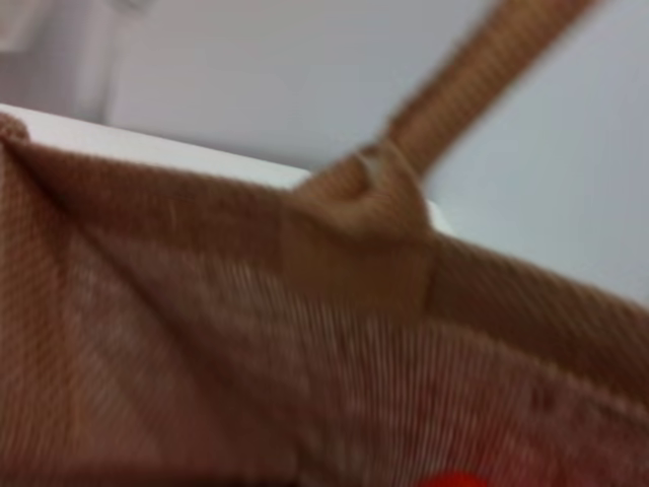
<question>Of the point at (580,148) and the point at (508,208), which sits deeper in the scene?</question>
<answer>The point at (508,208)</answer>
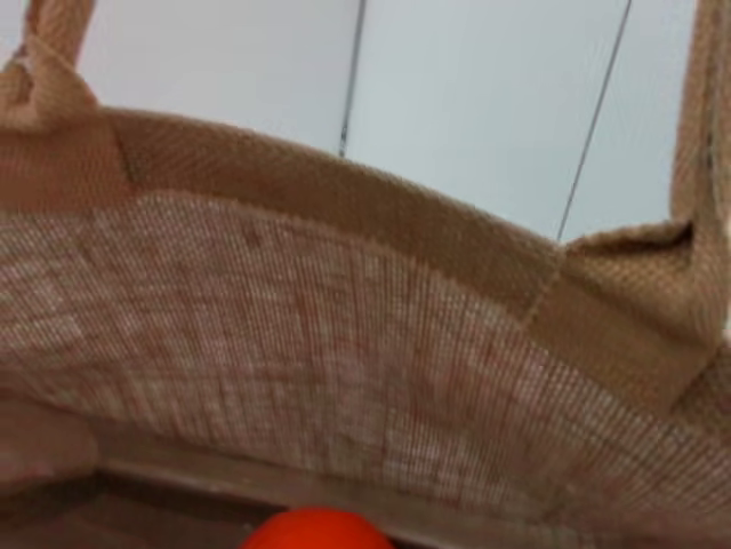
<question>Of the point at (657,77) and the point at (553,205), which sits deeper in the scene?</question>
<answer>The point at (553,205)</answer>
